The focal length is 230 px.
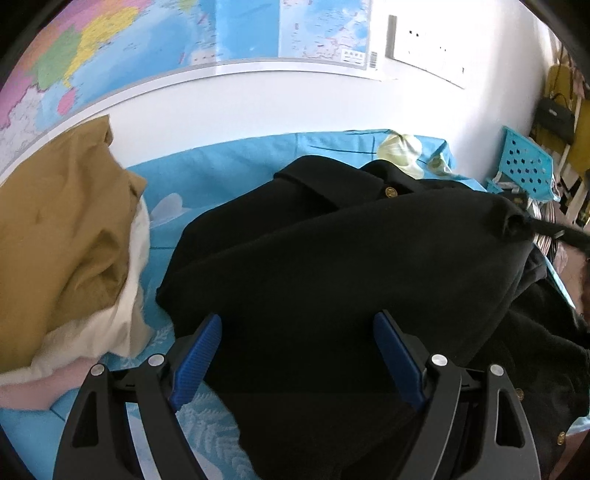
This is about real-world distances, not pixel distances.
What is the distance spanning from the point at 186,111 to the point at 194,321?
233 mm

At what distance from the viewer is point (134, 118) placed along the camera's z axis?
0.179m

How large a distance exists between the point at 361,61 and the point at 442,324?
13.02 inches

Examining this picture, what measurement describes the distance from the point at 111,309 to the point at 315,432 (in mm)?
131

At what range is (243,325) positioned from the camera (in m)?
0.116

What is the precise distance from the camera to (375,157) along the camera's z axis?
1.107ft

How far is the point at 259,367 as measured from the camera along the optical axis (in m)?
0.106

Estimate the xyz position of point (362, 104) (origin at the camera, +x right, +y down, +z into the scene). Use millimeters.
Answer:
(100, -224, 282)

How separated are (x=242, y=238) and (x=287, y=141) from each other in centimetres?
18.3

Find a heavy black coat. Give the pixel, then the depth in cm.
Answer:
(332,258), 12.8 cm

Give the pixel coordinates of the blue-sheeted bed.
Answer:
(229, 162)

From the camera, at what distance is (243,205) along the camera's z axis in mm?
180

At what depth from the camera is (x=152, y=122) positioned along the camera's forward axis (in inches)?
7.64

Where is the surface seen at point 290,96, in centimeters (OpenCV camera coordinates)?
(-0.9, -19.9, 24.3)

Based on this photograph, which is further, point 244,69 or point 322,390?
point 244,69

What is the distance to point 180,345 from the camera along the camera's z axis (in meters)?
0.080

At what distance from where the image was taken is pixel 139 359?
0.396 feet

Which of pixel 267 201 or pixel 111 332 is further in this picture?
pixel 267 201

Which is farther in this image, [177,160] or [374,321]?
[177,160]
